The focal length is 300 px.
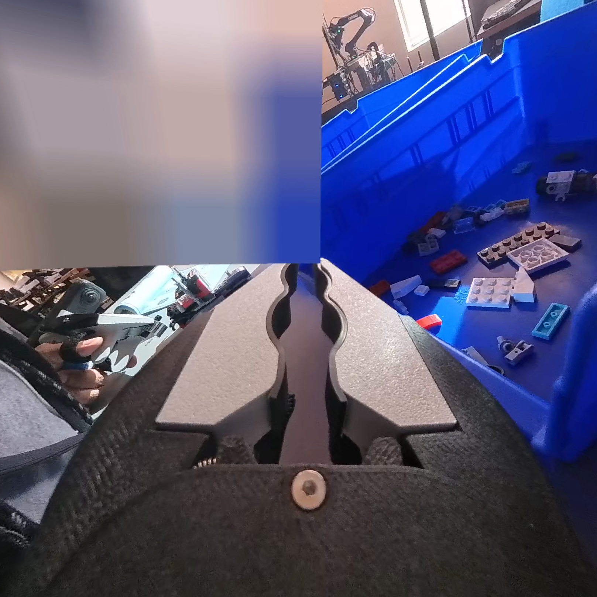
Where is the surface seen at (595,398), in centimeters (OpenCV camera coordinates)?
(8.8, 2.9, 8.5)

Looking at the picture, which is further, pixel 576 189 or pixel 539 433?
pixel 576 189

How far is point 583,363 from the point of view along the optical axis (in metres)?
0.064

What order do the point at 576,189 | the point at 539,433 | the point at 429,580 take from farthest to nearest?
the point at 576,189 → the point at 539,433 → the point at 429,580

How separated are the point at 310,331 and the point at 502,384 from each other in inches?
7.00

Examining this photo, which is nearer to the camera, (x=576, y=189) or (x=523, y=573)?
(x=523, y=573)

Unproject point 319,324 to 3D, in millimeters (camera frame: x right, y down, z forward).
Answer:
(20, 23, 271)

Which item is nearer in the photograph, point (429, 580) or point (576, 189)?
point (429, 580)

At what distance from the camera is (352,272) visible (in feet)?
0.888

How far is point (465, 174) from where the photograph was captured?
27.8cm

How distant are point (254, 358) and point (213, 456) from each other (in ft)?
0.081

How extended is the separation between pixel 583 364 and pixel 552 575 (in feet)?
0.142

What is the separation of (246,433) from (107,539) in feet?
0.093

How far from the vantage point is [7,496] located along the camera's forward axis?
0.666ft

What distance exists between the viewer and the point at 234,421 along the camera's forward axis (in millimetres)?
67

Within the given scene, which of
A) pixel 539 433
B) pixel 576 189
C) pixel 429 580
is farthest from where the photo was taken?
pixel 576 189

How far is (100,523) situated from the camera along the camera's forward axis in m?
0.052

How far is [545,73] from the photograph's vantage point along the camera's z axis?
246 mm

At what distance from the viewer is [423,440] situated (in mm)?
63

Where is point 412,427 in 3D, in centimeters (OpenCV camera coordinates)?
(2.5, 2.8, 6.5)

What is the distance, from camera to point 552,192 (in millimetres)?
218

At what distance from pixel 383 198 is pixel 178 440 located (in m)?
0.249

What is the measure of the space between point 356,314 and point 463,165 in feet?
0.866
